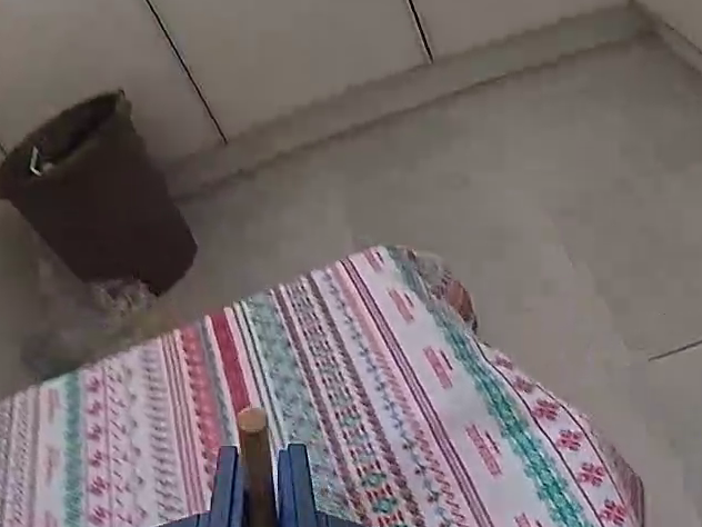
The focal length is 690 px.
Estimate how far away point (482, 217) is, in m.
0.941
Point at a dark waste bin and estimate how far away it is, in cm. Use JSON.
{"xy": [86, 181], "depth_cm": 97.5}
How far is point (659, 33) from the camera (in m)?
1.030
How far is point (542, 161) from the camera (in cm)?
96.5
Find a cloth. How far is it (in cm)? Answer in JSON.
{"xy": [499, 503], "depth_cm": 36.4}
